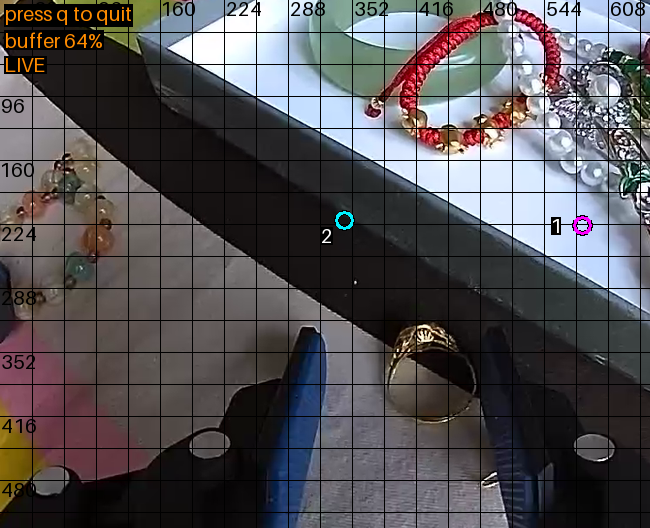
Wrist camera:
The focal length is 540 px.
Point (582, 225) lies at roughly 145 millimeters from the camera.
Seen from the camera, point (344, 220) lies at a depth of 157 millimeters.
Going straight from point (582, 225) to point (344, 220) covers 71 millimeters.
